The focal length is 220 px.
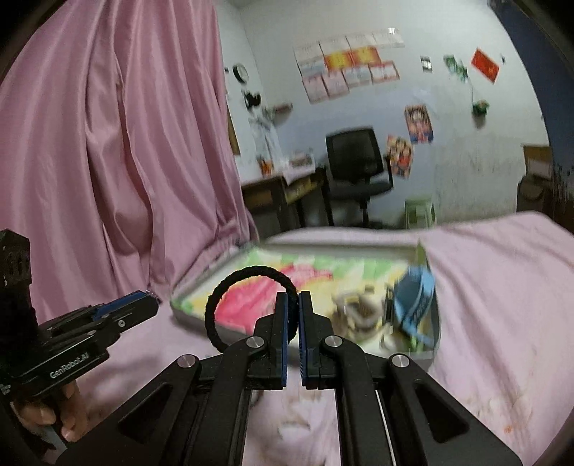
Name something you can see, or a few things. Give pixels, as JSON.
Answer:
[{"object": "beige clip", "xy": [355, 308]}, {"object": "black hair tie", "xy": [248, 274]}]

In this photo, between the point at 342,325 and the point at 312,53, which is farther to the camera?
the point at 312,53

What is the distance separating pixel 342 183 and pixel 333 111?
0.724 meters

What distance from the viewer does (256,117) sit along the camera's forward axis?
67.30 inches

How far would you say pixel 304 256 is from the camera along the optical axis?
44.2cm

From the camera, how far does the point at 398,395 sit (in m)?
0.049

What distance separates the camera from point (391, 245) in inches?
14.29

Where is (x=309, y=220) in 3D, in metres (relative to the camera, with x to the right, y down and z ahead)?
(0.217, -0.224, 2.279)

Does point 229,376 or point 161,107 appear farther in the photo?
point 161,107

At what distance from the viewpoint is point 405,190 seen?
6.056 ft

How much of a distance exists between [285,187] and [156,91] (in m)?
0.812

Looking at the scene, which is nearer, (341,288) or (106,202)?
(341,288)

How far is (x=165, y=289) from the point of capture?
0.645m

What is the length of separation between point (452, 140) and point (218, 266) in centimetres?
223.2

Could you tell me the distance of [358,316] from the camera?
208 mm

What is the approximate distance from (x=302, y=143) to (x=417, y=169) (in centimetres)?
114.8

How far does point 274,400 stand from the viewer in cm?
16.0

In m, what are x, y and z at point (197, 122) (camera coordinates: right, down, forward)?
(-0.432, -0.569, 0.872)
